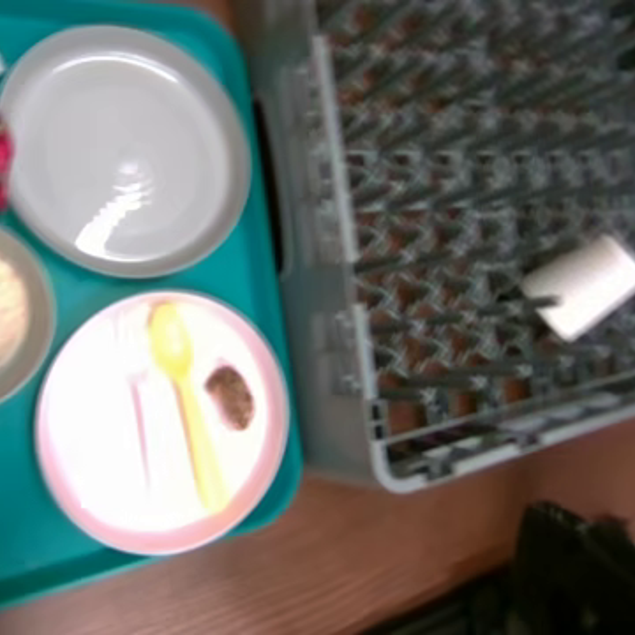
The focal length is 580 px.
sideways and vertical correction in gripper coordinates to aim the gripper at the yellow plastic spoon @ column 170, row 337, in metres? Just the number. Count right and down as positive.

-0.061, 0.128

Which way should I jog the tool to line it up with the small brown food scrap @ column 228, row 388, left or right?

left

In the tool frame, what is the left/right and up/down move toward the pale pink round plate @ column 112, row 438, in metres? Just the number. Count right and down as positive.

-0.100, 0.185

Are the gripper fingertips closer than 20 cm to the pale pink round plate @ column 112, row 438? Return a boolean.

False

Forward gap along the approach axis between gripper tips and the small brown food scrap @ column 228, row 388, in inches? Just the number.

12.0

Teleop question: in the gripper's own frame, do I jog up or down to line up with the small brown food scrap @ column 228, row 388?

down

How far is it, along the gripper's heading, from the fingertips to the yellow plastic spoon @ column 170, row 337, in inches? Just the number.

12.1

